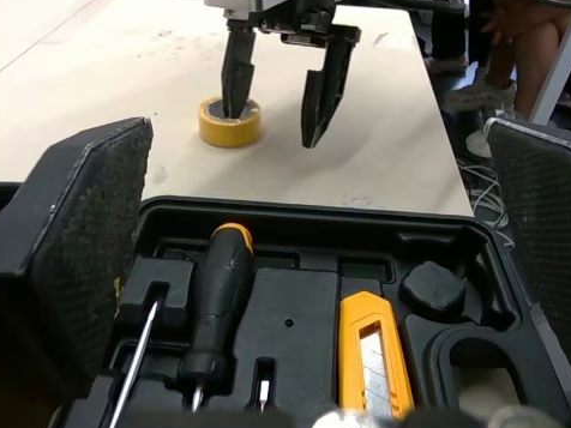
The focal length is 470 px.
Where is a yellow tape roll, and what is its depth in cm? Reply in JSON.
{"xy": [228, 133], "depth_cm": 34.5}
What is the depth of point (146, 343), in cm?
19.7
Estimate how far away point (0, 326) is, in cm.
5.7
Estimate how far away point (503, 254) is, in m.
0.228
